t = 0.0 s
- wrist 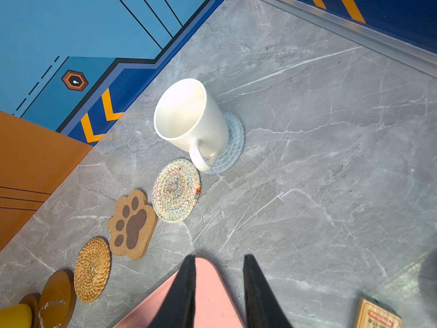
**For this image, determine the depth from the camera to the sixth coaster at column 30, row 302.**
42.2cm

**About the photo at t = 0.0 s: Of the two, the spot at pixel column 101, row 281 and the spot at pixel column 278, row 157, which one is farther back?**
The spot at pixel column 101, row 281

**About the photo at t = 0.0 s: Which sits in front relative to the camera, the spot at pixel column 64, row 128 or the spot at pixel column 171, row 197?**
The spot at pixel column 171, row 197

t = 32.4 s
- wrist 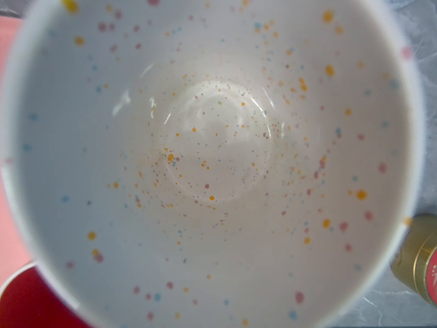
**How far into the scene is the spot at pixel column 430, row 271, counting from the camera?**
20.4cm

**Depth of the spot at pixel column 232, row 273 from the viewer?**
7.0cm

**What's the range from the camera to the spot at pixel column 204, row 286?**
6.5cm

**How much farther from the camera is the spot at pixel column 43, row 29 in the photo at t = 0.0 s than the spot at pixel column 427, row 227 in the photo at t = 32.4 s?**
12.2cm

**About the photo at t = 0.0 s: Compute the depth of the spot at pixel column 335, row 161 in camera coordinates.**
23.3cm

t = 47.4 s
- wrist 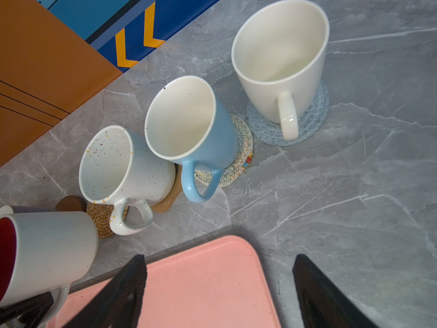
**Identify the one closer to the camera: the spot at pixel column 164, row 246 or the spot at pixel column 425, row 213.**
The spot at pixel column 425, row 213

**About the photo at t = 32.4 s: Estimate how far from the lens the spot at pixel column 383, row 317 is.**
25.3cm

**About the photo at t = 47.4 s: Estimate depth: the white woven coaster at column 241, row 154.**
25.6cm

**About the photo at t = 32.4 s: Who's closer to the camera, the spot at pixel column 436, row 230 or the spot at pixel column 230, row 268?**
The spot at pixel column 230, row 268

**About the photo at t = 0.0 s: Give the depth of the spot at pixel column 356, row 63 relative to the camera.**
25.3cm

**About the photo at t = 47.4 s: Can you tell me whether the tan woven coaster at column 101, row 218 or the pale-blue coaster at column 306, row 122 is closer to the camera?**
The pale-blue coaster

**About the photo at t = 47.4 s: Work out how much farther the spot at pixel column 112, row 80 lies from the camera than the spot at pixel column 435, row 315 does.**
31.8cm

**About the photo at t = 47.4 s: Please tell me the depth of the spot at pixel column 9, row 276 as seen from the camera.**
22.0cm

